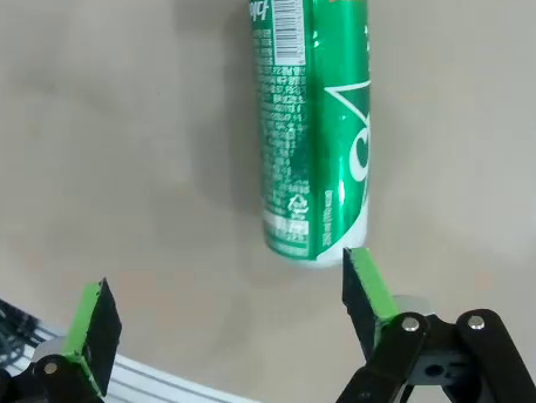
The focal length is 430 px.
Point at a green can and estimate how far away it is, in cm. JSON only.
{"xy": [307, 7], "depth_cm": 16.3}
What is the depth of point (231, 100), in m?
0.22
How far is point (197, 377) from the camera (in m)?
0.27
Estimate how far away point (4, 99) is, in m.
0.22
